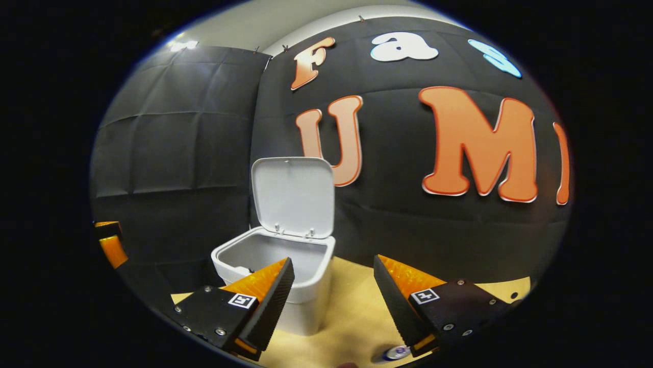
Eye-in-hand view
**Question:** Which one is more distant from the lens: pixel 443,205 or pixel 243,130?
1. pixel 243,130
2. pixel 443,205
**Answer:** 1

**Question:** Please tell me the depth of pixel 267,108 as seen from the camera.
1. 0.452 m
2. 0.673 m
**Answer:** 2

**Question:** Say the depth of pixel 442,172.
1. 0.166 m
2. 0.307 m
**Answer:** 2

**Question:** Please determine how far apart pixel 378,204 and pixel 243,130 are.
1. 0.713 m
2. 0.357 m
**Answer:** 1

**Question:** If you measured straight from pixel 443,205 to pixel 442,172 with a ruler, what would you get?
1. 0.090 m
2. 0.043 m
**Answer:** 1

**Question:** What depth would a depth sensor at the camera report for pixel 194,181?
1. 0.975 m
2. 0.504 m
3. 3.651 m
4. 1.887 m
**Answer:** 2

